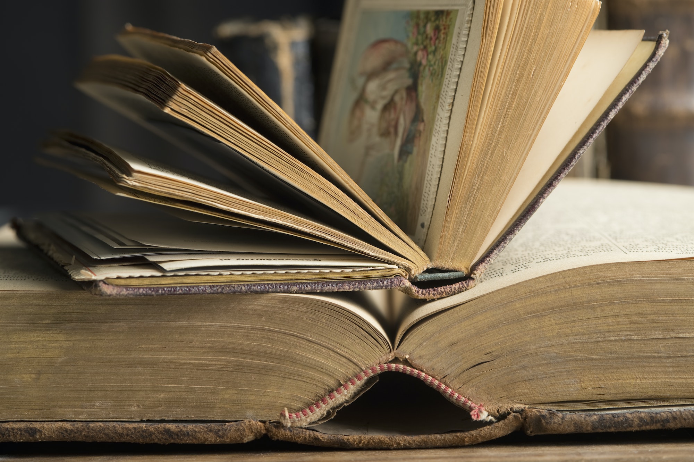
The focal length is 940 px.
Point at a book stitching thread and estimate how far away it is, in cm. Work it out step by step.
Location: (358, 382)
Edges: (284, 409), (483, 405)
Size in pixels = sqrt((483 - 284)^2 + (409 - 405)^2) = 199 px
Physical size ≈ 6.6 cm
Depth = focal length * physical size / size in pixels = 940 * 6.6 / 199 = 31.2 cm
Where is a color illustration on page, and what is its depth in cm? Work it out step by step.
Location: (390, 105)
Edges: (380, 207), (403, 11)
Size in pixels = sqrt((403 - 380)^2 + (207 - 11)^2) = 197 px
Physical size ≈ 7.8 cm
Depth = focal length * physical size / size in pixels = 940 * 7.8 / 197 = 37.2 cm
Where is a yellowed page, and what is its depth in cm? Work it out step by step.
Location: (568, 115)
Edges: (474, 259), (620, 32)
Size in pixels = sqrt((620 - 474)^2 + (259 - 32)^2) = 270 px
Physical size ≈ 9.2 cm
Depth = focal length * physical size / size in pixels = 940 * 9.2 / 270 = 32.0 cm
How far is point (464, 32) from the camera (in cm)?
31.6
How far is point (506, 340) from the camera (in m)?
0.31
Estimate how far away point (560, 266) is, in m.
0.31
